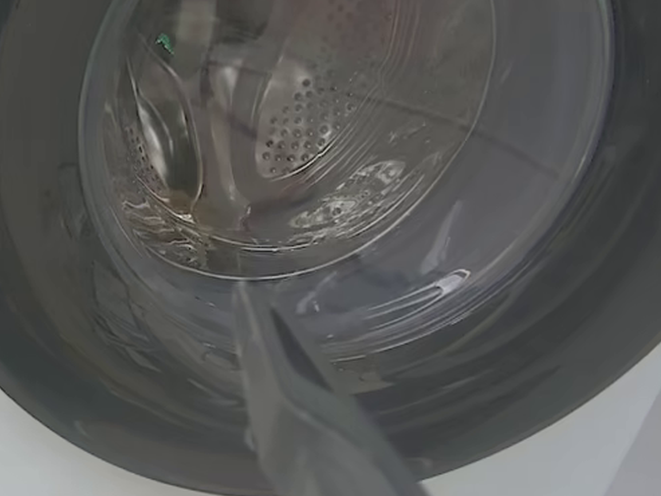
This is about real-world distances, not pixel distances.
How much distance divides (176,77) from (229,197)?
9.4 centimetres

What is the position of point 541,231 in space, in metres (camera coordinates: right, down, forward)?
(0.129, -0.011, 0.481)

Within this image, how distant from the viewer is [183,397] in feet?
1.432

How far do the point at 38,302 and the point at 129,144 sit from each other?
113 mm

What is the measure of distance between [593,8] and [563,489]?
427 millimetres

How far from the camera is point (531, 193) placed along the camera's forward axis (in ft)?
1.581

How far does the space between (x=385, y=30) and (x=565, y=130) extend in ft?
0.410

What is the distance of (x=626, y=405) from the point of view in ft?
2.054

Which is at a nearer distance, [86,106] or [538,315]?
[86,106]

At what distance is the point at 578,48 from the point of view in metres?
0.434

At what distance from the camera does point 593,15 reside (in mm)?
416

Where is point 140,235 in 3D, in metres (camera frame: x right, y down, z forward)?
(-0.119, -0.009, 0.414)

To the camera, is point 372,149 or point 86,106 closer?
point 86,106

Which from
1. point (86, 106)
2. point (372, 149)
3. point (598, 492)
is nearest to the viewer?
point (86, 106)

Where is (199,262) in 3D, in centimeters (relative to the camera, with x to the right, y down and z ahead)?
(-8.8, 0.9, 45.1)

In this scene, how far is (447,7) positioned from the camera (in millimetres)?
436

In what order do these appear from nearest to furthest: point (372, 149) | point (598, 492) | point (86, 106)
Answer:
point (86, 106)
point (372, 149)
point (598, 492)

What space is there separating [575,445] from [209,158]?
407 mm

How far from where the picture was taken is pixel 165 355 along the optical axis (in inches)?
16.68

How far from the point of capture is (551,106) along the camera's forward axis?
18.11 inches

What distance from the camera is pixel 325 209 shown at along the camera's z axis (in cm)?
49.0

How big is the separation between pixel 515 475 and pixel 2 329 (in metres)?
0.459
